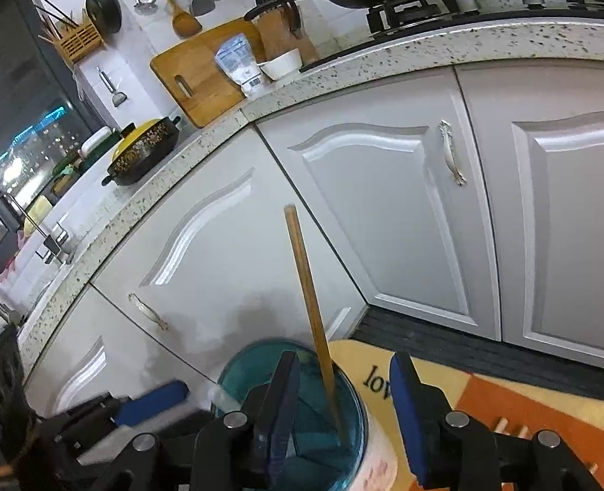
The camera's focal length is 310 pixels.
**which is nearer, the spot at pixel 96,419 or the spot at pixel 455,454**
spot at pixel 455,454

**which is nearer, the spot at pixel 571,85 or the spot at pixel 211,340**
spot at pixel 571,85

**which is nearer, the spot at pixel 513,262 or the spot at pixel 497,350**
spot at pixel 513,262

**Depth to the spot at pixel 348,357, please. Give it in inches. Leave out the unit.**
13.4

